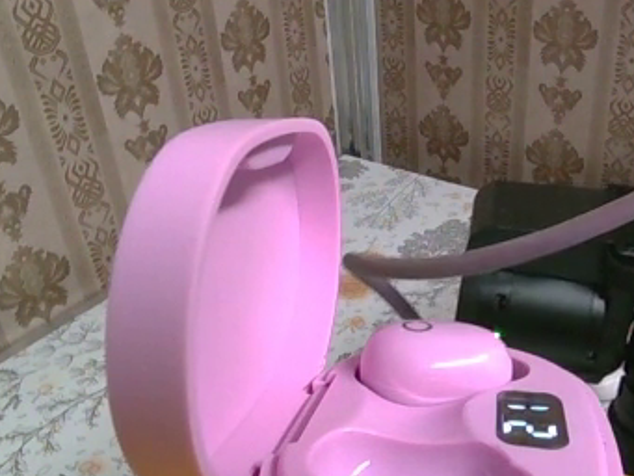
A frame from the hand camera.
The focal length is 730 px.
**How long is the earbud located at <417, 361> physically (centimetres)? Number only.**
2.1

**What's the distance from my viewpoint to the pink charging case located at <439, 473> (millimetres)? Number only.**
82

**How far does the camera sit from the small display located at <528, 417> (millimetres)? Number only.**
88

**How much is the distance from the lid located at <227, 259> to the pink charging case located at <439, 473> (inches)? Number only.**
1.4

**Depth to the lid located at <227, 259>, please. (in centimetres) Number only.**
8.8

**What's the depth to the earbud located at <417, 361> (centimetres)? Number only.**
9.4

